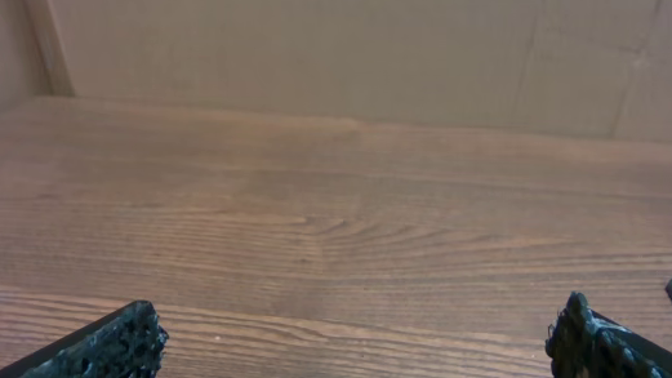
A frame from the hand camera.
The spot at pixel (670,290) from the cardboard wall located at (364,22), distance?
Roughly 0.448 m.
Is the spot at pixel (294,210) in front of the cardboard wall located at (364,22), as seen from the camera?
Yes.
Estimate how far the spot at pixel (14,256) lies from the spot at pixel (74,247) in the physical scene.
Roughly 0.043 m.
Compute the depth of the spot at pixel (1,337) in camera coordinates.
Roughly 0.295 m.
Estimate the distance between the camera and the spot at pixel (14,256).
Roughly 0.364 m.
